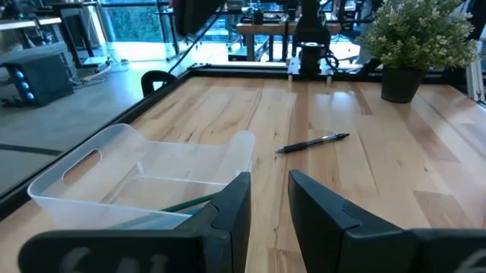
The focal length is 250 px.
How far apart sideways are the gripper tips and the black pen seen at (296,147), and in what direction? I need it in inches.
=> Right: 2.8 inches
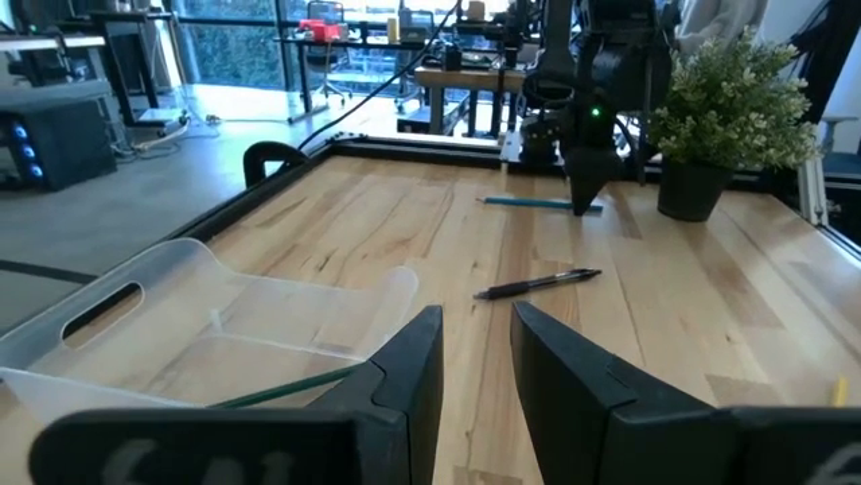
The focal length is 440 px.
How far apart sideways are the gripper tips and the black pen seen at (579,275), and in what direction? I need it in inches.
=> Right: 5.3 inches
